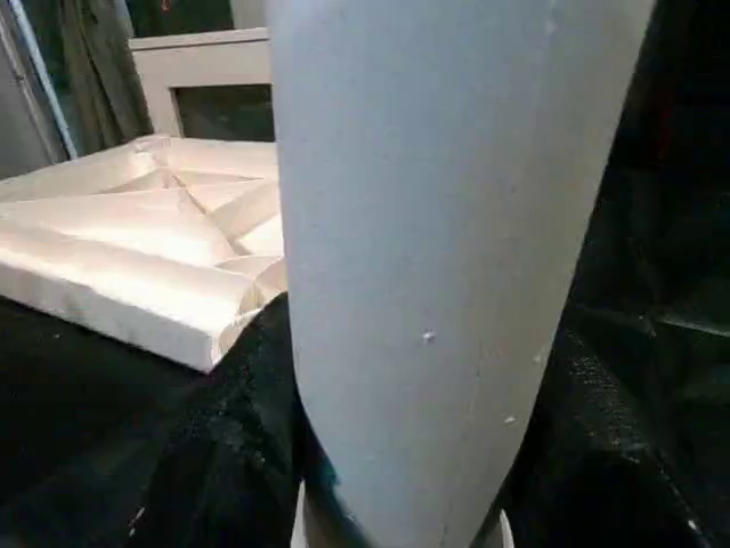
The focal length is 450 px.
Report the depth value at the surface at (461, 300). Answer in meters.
The depth is 0.052 meters.
